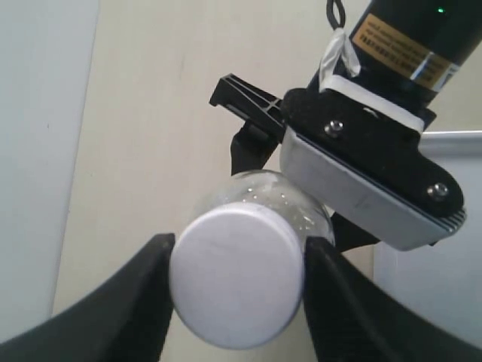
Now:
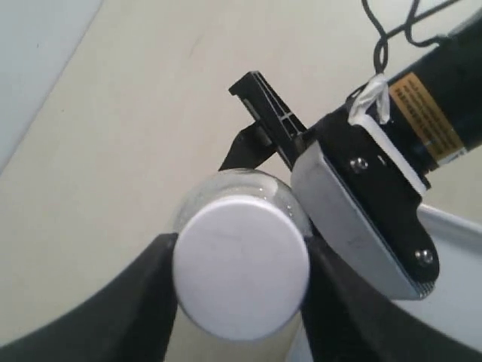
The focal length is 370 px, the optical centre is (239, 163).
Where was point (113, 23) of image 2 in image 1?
[106, 82]
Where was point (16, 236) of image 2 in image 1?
hidden
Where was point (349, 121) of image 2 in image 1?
[319, 87]
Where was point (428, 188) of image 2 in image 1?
[432, 118]
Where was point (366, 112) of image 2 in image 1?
[334, 72]
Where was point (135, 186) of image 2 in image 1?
[174, 220]
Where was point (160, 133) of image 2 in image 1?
[179, 163]
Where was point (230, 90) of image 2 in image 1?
[210, 102]
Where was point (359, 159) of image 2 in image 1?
[332, 122]
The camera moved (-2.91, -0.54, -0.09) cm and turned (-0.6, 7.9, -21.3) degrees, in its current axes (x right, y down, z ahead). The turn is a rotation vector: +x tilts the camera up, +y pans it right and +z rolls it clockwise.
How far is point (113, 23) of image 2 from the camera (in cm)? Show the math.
In image 1: (106, 82)
Lens distortion: small
With the camera's turn undone = (106, 82) rotated by (0.6, -7.9, 21.3) degrees = (88, 18)
Disparity in x = 88 - 113 = -25 px
Pixels from centre = 88 - 239 = -151 px
Depth = (focal length × move right - pixels from centre × move ahead) / disparity = (370 × (-2.91) - (-151) × (-0.09)) / (-25) = (-1076.7 - 13.59) / (-25) = -1090.29 / (-25) = 43.6 cm
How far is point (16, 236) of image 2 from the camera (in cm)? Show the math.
In image 1: hidden, so can't triangulate
Estimated depth ≈ 36.9 cm
